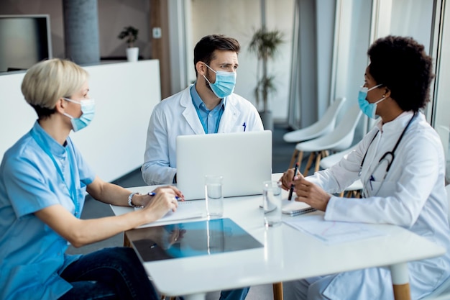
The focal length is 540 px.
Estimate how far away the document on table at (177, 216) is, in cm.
208.6
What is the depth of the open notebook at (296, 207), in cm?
212.5
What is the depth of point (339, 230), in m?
1.873
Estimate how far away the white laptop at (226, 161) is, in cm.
223.8
